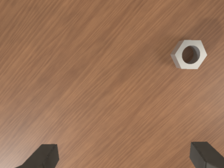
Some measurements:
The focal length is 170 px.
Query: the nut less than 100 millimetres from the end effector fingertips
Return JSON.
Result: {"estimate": false}
